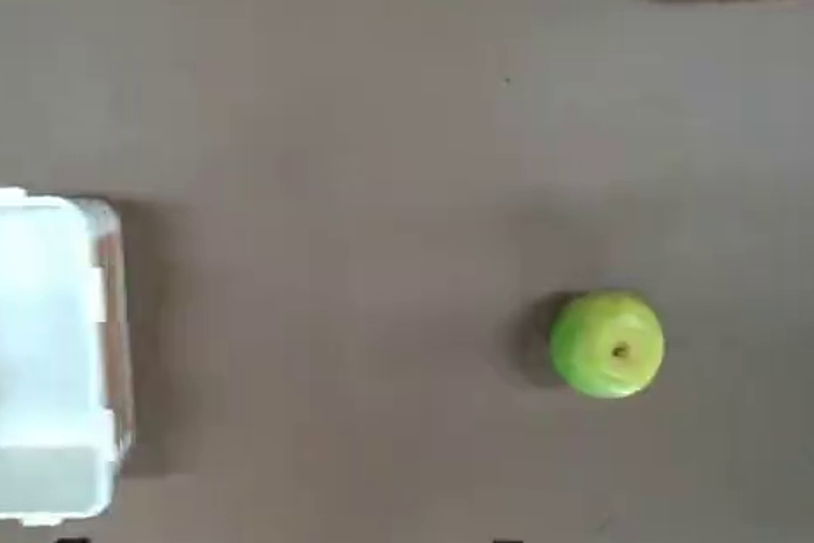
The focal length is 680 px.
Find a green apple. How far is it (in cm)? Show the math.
Pixel: (604, 338)
Edges: (550, 344), (663, 344)
Span in pixels = 663 - 550 = 113 px
True span ≈ 8.1 cm
Depth = focal length × true span / span in pixels = 680 × 8.1 / 113 = 48.7 cm
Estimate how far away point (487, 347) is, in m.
0.556
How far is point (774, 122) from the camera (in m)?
0.523
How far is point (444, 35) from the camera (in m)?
0.496
